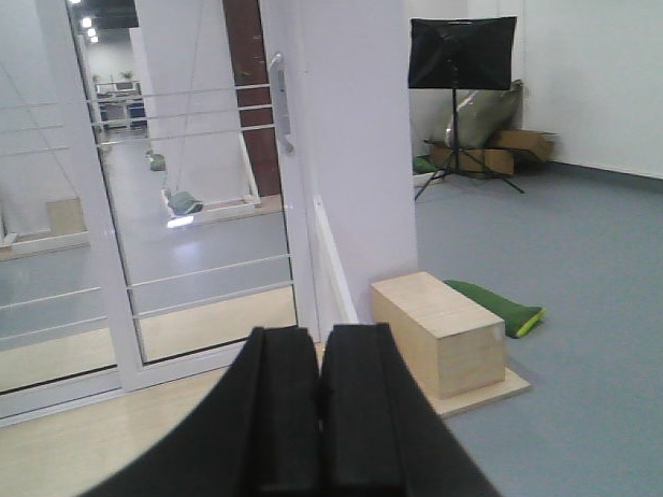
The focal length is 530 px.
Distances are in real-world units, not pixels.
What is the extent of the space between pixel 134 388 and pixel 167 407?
0.18 meters

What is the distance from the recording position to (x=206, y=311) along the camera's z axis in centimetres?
185.6

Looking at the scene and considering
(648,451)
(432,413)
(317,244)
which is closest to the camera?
(432,413)

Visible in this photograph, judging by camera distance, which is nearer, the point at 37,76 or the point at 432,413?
the point at 432,413

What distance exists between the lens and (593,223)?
3.19m

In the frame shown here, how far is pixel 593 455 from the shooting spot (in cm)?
142.7

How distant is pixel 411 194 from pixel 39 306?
52.29 inches

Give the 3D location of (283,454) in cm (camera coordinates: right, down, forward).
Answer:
(-0.8, 3.2, 8.5)

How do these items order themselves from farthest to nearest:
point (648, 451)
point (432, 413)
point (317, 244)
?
point (317, 244)
point (648, 451)
point (432, 413)

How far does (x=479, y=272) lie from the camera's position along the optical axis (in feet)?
8.63

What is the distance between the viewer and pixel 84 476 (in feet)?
4.68

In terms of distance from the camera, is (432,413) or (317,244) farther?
(317,244)

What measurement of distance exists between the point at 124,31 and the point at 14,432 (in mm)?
1247

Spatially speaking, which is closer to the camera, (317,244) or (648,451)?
(648,451)

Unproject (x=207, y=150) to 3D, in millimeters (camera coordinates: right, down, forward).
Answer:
(-399, -319, 1698)

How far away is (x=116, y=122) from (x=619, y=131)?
3514 millimetres

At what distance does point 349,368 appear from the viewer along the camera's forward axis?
10.0cm

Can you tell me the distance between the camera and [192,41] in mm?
1623

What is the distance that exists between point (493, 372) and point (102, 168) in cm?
136.0

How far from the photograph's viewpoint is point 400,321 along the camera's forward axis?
1827 mm

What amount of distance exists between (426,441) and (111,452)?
1.65 metres

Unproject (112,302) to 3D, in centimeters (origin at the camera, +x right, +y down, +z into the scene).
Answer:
(-70.4, 17.4, 170.7)

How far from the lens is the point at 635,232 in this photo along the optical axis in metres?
2.98
